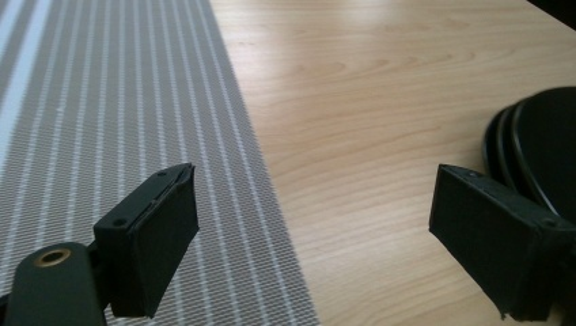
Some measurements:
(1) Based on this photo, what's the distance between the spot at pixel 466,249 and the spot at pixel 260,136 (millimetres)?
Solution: 156
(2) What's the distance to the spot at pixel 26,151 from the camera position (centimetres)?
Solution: 18.1
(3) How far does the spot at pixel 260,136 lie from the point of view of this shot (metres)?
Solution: 0.215
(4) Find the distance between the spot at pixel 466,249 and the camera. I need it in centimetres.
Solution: 8.3
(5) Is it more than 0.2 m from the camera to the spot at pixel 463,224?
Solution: Nope.
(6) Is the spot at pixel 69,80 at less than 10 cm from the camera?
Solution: Nope.
